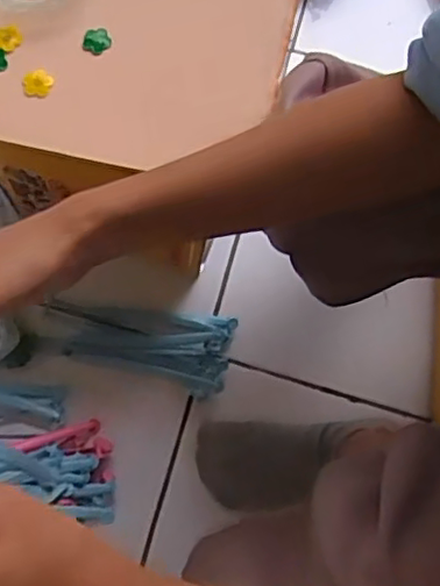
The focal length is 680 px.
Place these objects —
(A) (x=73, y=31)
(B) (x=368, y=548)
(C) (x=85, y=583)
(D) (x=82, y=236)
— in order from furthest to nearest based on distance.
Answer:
1. (A) (x=73, y=31)
2. (B) (x=368, y=548)
3. (D) (x=82, y=236)
4. (C) (x=85, y=583)

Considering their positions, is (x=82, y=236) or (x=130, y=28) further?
(x=130, y=28)

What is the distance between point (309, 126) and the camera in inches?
13.58

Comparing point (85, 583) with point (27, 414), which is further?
point (27, 414)

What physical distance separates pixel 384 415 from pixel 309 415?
78 millimetres

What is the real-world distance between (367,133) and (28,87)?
0.298 metres

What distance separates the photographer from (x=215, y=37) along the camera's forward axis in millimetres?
544

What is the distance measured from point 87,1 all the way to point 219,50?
0.117 metres

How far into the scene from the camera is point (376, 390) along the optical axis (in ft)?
2.416

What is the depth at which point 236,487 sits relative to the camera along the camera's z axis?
70.2cm

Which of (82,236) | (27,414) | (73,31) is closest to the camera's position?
(82,236)

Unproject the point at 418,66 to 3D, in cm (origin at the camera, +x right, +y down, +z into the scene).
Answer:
(9.9, -11.2, 32.6)

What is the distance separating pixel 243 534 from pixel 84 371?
0.824ft

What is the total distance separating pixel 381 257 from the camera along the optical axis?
453 mm

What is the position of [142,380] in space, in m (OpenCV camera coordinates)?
(-0.081, 0.088, 0.722)

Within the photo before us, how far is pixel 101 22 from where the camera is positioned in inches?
20.89

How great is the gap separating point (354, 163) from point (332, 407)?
0.426 meters

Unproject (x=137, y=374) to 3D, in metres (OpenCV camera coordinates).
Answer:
(-0.086, 0.082, 0.720)

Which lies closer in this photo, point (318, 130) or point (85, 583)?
point (85, 583)

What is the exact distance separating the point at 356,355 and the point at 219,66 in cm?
35.1

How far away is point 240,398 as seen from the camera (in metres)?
0.724

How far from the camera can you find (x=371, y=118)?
0.344 metres

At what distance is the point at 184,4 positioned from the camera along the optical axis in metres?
0.527
